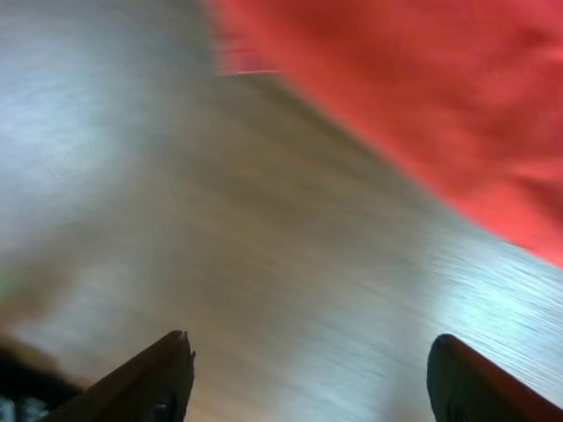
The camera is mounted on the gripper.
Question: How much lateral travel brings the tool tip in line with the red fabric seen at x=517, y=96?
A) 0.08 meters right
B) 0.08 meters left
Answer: A) 0.08 meters right

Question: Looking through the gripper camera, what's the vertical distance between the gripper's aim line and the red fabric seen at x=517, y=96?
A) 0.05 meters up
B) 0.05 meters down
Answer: A) 0.05 meters up

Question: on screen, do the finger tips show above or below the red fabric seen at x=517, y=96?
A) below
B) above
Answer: A) below

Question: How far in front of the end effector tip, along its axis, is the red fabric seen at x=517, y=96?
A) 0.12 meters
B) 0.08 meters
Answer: B) 0.08 meters

